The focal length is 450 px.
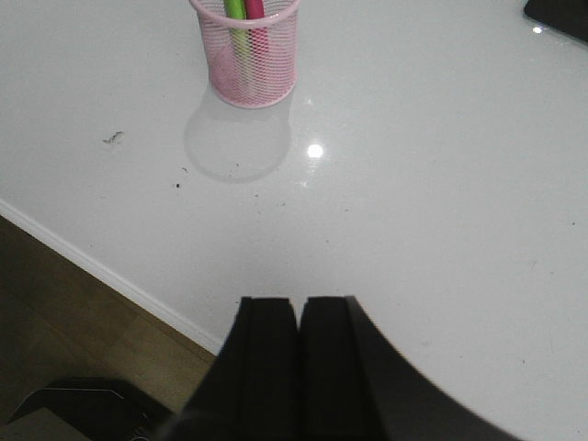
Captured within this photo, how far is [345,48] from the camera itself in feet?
1.42

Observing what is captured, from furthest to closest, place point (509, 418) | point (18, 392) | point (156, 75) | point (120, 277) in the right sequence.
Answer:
point (18, 392) → point (156, 75) → point (120, 277) → point (509, 418)

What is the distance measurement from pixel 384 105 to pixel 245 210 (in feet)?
0.52

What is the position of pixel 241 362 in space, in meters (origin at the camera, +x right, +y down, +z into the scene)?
(-0.010, 0.028, 0.084)

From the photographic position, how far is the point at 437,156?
1.243 feet

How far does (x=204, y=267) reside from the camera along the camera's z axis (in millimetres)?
334

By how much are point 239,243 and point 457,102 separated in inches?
9.14

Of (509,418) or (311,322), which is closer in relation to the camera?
(311,322)

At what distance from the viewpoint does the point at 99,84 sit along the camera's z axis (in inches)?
16.24

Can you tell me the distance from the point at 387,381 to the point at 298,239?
0.881ft

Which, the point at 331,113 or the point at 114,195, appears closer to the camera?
the point at 114,195

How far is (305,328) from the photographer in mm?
98

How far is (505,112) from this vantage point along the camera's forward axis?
0.40 m

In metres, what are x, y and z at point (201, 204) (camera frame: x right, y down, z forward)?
(-0.076, -0.005, 0.358)

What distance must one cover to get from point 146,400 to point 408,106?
0.92 meters

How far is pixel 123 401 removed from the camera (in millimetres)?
991

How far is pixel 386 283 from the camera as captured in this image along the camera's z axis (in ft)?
1.08

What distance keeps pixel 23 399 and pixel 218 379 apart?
119.4 centimetres

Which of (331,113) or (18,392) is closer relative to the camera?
(331,113)

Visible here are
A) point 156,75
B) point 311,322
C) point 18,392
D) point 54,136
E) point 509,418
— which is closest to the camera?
point 311,322

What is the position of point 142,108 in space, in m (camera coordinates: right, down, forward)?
(-0.137, -0.090, 0.400)

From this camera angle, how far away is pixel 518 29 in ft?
1.46
